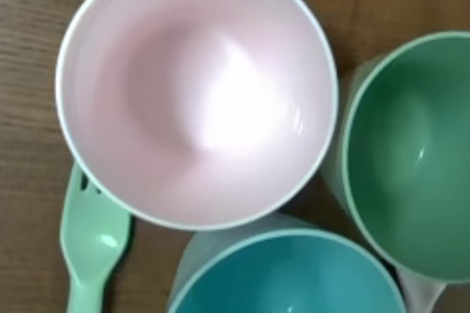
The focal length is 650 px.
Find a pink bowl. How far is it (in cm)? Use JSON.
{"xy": [196, 70], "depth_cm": 25.5}
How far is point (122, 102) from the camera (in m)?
0.24
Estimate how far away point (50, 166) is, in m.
0.25
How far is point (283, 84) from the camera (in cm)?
24.7
